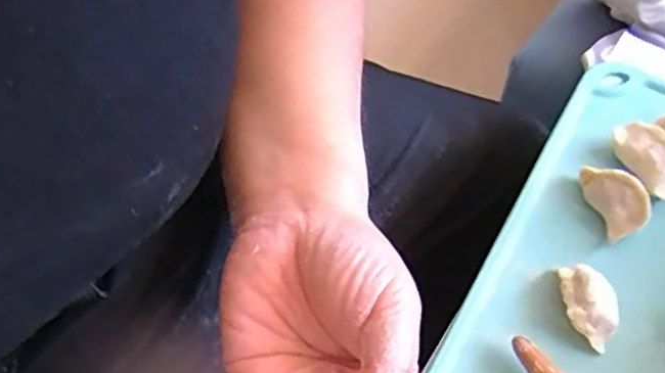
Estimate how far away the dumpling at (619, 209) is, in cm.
39.9
